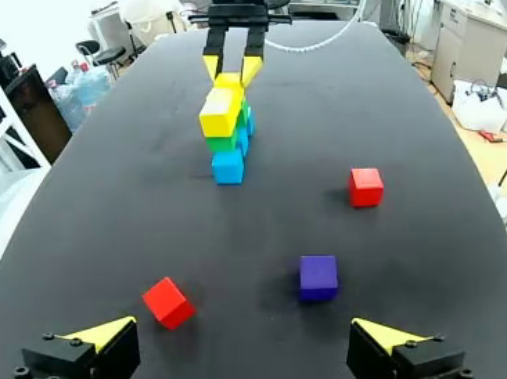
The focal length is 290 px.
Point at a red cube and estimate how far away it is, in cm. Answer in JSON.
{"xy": [169, 300], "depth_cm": 23.6}
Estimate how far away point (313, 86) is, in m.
0.468
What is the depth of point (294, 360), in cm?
21.9
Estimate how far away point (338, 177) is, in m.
0.332
